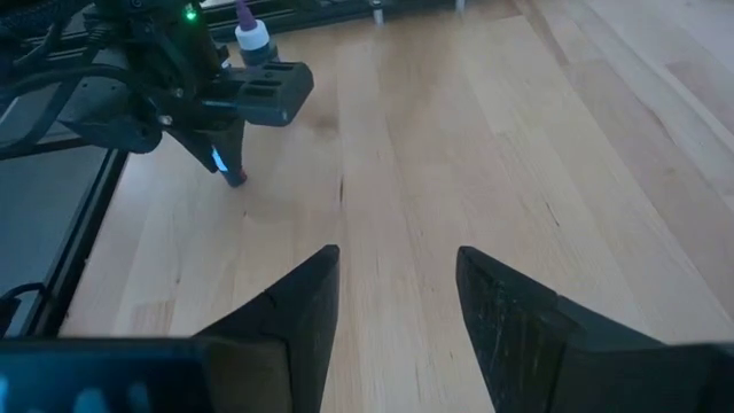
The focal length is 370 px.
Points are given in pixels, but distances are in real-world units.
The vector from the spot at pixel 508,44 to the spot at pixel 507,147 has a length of sixteen centimetres.
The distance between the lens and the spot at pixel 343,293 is twenty-seven centimetres.
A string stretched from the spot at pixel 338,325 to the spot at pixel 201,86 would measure nineteen centimetres.
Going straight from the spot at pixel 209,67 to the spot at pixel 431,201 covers twenty centimetres.
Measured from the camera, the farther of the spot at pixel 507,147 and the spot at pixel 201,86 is the spot at pixel 507,147.
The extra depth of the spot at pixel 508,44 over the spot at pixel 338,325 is sixteen centimetres.
